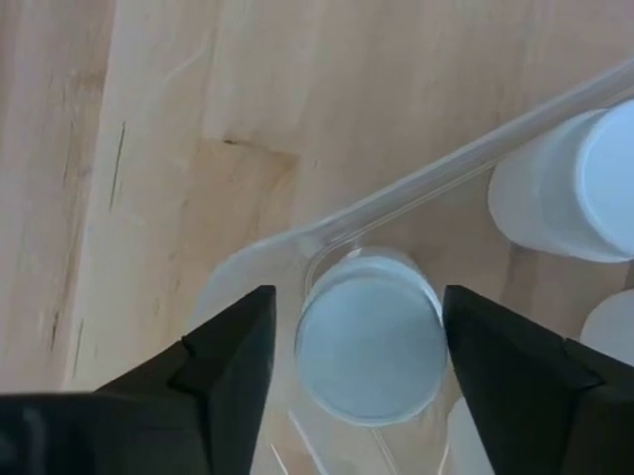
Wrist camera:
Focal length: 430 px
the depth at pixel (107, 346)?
19.1 centimetres
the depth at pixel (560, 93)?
15.9 centimetres
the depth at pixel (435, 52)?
16.5 centimetres
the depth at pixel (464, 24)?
16.3 centimetres
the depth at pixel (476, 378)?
8.9 centimetres
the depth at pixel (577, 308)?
16.2 centimetres
